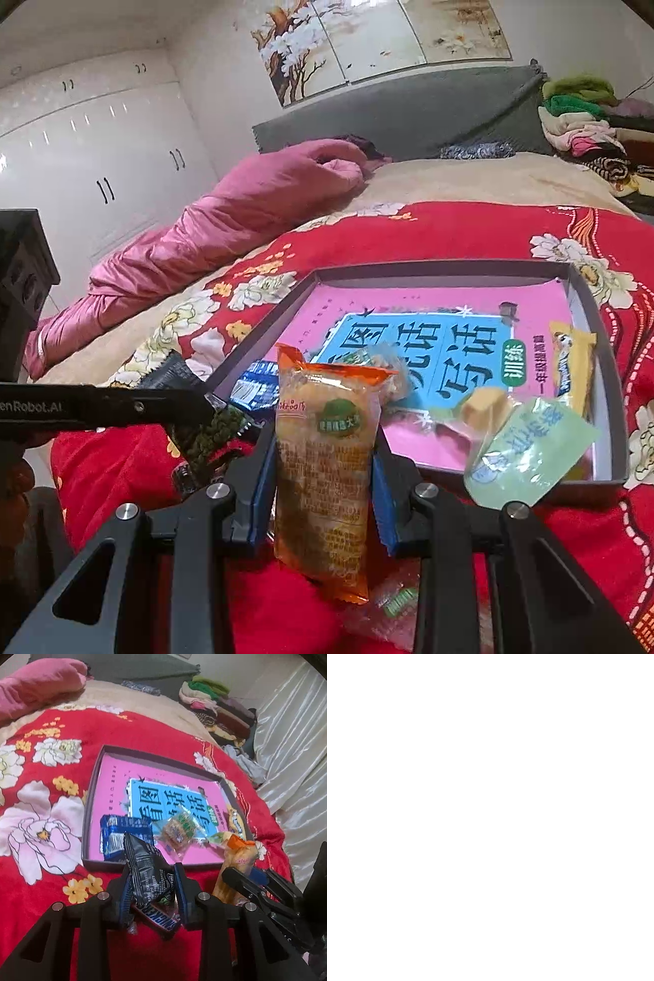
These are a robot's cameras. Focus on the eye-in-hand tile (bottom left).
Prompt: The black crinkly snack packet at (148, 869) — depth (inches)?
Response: I'd estimate 3.7 inches.

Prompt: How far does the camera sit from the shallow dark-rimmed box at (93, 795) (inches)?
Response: Estimated at 8.3 inches.

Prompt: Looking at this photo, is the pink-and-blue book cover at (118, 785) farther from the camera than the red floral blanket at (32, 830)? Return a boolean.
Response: true

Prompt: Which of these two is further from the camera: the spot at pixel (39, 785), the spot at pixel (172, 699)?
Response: My answer is the spot at pixel (172, 699).

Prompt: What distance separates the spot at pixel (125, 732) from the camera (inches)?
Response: Approximately 14.9 inches.

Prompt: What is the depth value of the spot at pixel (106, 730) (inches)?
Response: Looks like 13.7 inches.

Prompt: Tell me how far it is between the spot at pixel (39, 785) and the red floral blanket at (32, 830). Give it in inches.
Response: Roughly 2.6 inches in a straight line.

